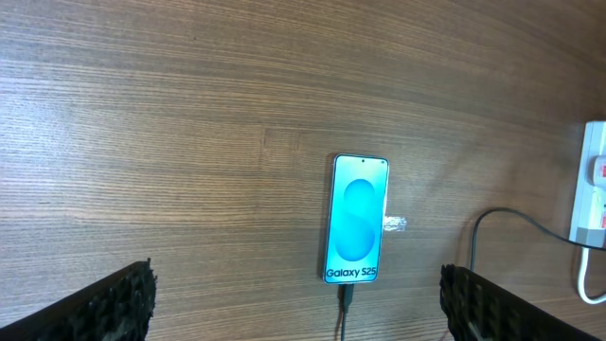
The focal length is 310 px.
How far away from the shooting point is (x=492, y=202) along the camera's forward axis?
0.435 meters

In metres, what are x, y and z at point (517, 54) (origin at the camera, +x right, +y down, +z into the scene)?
(0.305, -0.167, 0.432)

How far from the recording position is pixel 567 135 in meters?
0.484

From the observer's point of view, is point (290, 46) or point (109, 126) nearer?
point (109, 126)

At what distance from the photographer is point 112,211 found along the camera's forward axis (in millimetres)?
270

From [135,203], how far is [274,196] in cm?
12.9

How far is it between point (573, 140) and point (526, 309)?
1.902 ft

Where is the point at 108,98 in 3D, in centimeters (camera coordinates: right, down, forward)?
(-16.9, -6.3, 26.3)

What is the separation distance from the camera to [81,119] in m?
0.258

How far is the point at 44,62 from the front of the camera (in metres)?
0.246

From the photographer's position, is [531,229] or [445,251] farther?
[531,229]

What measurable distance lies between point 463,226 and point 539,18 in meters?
0.325

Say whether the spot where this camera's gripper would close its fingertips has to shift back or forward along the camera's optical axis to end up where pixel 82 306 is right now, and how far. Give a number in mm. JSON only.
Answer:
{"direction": "back", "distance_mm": 30}

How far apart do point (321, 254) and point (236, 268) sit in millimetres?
95

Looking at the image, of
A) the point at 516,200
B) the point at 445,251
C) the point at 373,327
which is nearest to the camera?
the point at 373,327

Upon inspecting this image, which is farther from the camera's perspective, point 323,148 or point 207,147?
point 323,148

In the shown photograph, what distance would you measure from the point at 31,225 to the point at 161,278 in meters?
0.113

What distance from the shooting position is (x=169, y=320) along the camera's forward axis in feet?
0.961

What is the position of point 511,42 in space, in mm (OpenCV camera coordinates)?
(293, -182, 427)

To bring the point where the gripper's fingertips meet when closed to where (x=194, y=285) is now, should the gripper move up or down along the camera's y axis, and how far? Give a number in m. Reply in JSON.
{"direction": "down", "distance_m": 0.078}

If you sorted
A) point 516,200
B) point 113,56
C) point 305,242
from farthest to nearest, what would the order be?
point 516,200 → point 305,242 → point 113,56

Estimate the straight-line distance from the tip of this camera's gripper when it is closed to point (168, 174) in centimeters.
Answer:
22.8

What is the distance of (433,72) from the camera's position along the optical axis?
382mm

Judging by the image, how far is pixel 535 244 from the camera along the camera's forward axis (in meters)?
0.475

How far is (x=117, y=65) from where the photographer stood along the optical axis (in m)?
0.264

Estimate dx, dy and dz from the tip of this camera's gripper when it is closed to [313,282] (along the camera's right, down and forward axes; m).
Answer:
(0.012, 0.091, 0.249)

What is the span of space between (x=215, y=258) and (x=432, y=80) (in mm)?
328
